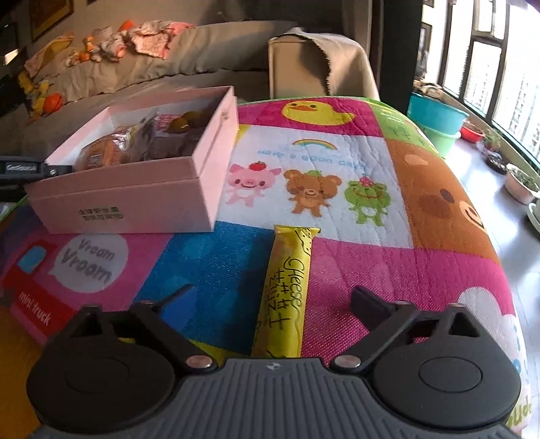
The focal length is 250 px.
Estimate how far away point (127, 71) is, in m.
1.08
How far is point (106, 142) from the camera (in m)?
0.22
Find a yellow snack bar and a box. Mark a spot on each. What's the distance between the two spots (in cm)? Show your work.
Yellow snack bar: pixel (282, 311), depth ~ 12.9 cm
Box: pixel (165, 196), depth ~ 17.0 cm
Gap in the image plane ~ 10.7 cm
Depth gap = 17.0 - 12.9 = 4.1 cm
Distance = sqrt(gap in the image plane**2 + depth gap**2) = sqrt(10.7**2 + 4.1**2) = 11.5 cm
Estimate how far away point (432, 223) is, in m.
0.20
